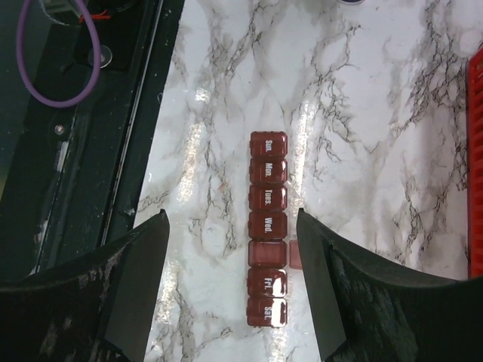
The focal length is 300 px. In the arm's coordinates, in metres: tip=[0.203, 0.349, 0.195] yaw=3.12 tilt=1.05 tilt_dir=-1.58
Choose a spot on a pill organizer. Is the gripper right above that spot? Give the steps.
Pill organizer: at (267, 226)
Where the gripper would land: (241, 229)
Offset right in the image: about 0.028 m
Offset up in the image: about 0.002 m
Image right, in the arm's axes = (cos(yaw), sin(yaw)) = (cos(3.12), sin(3.12)) = (-1.000, 0.022)
Image up, in the arm's axes = (-sin(yaw), cos(yaw)) = (-0.022, -1.000)
Move = offset right * image right + offset up * image up = 0.028 * (-1.000, 0.022) + 0.002 * (-0.022, -1.000) = (-0.028, -0.001) m
Target = tip + move = (0.203, 0.349) + (-0.028, -0.001) = (0.175, 0.348) m
Length of the move = sqrt((-0.028)^2 + (-0.001)^2) = 0.028 m
Lined up (within 0.02 m)? 0.028 >= 0.02, so no
